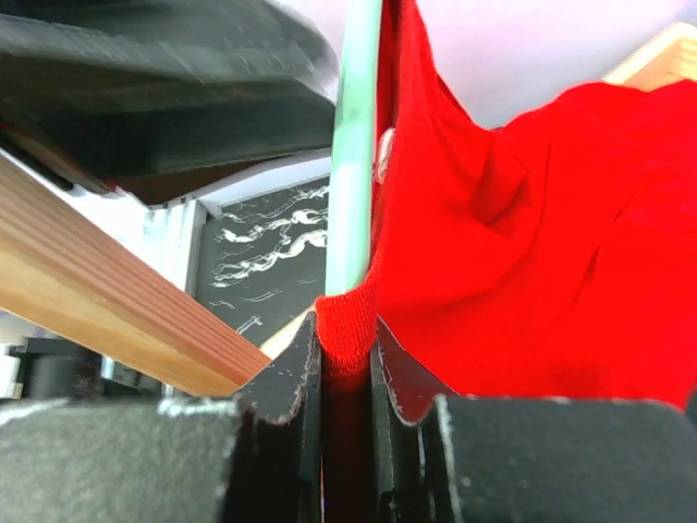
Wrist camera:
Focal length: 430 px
Depth comparison of the spot at pixel x=291, y=148 and the spot at pixel x=367, y=384: the farther is the spot at pixel x=291, y=148.
The distance from the spot at pixel x=350, y=140 to the spot at pixel x=367, y=384 is 7 cm.
From the lens, the spot at pixel x=350, y=140 is about 13 cm away.
Between the spot at pixel x=11, y=214 and the spot at pixel x=315, y=252, the nearer to the camera turns out to be the spot at pixel x=11, y=214.
From the camera's viewpoint, the closer of the spot at pixel x=626, y=298 and the spot at pixel x=15, y=269 is the spot at pixel x=15, y=269.
